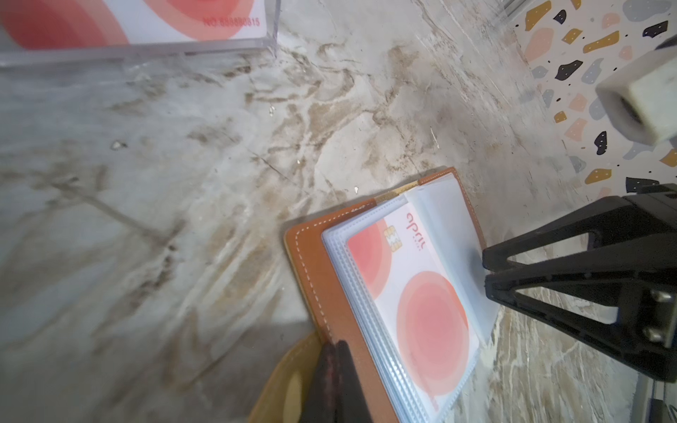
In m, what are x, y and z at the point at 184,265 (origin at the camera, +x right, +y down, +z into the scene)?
(-0.052, 0.014, 0.083)

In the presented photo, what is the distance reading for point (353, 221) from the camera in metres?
0.115

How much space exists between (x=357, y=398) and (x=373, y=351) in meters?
0.039

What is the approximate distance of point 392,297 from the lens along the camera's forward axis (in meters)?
0.113

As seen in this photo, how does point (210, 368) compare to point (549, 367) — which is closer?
point (210, 368)

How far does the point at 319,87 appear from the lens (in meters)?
0.144

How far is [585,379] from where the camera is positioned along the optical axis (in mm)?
232

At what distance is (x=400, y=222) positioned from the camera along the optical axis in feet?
0.423

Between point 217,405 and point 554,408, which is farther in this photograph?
point 554,408

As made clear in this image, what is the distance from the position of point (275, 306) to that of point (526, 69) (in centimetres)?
66.3

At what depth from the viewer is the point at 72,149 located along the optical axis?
0.247 ft

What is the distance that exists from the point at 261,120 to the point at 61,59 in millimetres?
64

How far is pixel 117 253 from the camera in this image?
7.4cm

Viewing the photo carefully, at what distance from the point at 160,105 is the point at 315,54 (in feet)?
0.318

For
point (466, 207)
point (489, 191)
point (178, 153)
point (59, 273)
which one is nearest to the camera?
point (59, 273)

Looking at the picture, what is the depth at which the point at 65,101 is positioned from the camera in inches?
3.06

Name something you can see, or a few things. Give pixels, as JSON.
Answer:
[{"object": "clear plastic case", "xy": [147, 48]}]

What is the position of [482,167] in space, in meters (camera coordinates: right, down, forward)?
(0.149, -0.051, 0.239)
